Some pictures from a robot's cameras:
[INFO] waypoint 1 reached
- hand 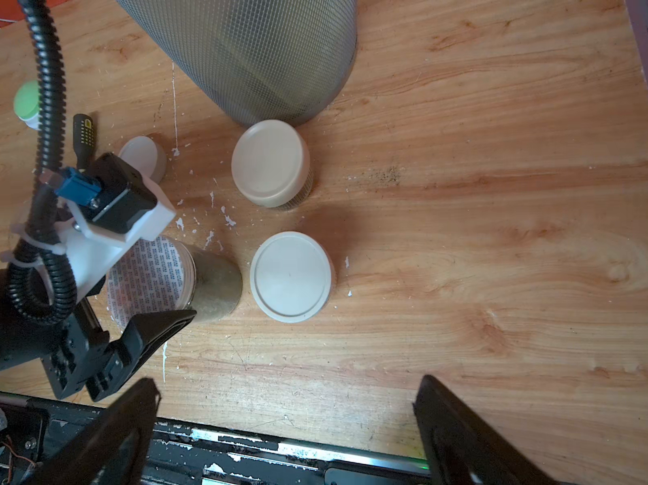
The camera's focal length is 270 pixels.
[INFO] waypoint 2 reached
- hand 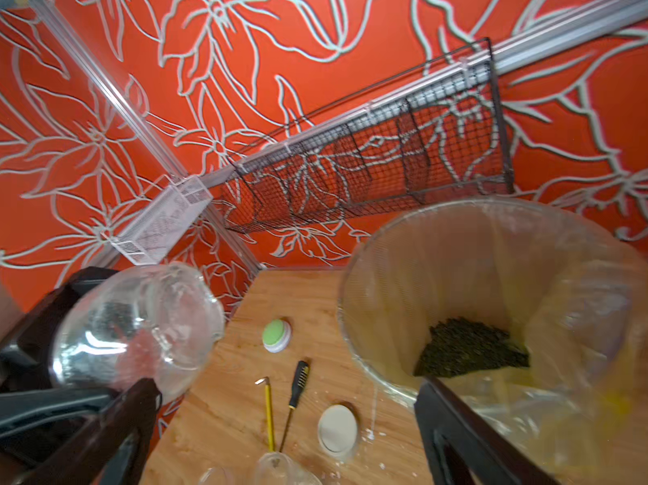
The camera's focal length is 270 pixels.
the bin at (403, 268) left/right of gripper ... right
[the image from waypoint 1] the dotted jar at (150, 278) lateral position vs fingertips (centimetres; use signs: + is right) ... -12.1
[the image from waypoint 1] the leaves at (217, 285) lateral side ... left
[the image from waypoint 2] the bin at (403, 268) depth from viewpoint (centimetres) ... 44.0
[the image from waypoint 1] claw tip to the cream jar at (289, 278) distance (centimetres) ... 16.0
